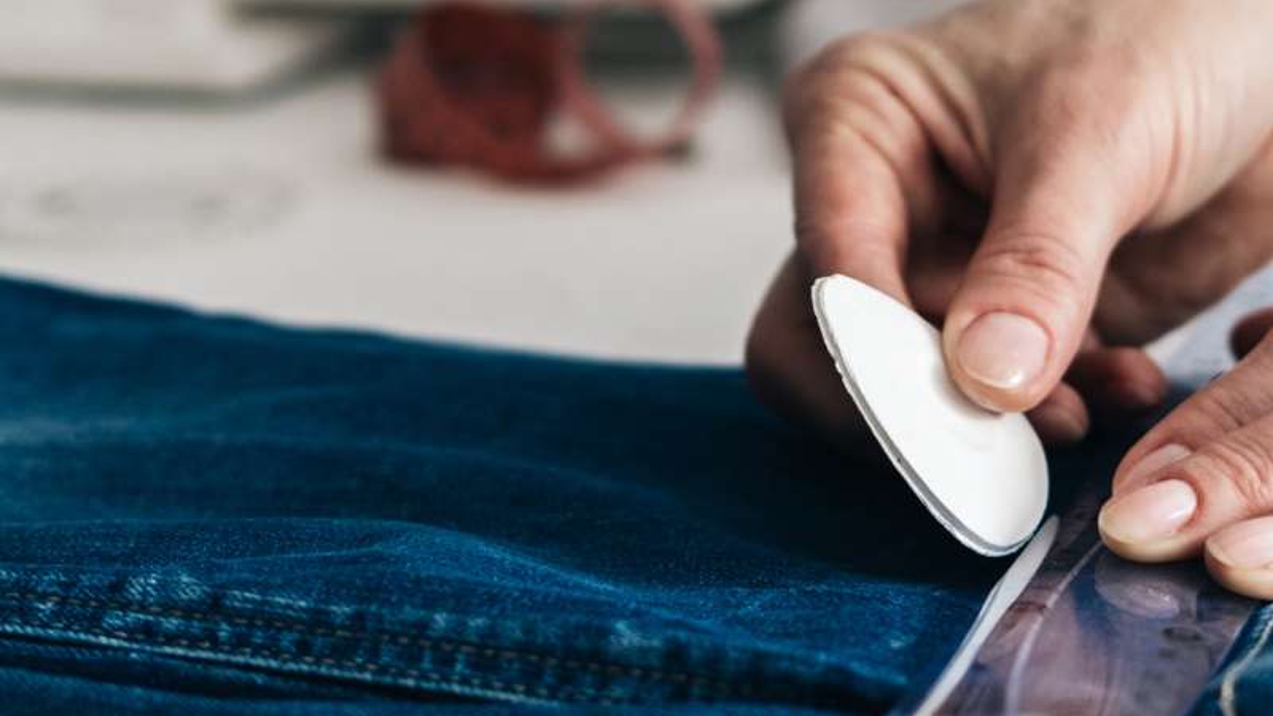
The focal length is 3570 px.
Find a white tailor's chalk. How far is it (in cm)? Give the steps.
Location: (931, 420)
Opposite edges: (818, 279), (1028, 537)
Size in the image = sqrt((1028 - 818)**2 + (537 - 279)**2) = 333 px
True size ~ 5.4 cm
Depth = focal length * true size / size in the image = 3570 * 5.4 / 333 = 57.9 cm
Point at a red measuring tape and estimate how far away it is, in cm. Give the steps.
Location: (529, 89)
Opposite edges: (377, 102), (721, 72)
Size in the image = sqrt((721 - 377)**2 + (102 - 72)**2) = 345 px
True size ~ 9.3 cm
Depth = focal length * true size / size in the image = 3570 * 9.3 / 345 = 96.2 cm
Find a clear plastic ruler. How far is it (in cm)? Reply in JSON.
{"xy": [1101, 608], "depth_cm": 55.6}
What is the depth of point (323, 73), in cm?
110.3
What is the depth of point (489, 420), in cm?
65.3
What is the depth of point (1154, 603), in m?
0.56
